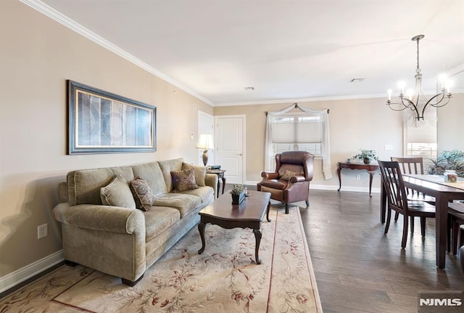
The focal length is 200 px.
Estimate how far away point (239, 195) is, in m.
2.439
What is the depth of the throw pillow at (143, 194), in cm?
222.2
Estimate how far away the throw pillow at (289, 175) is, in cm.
395.8
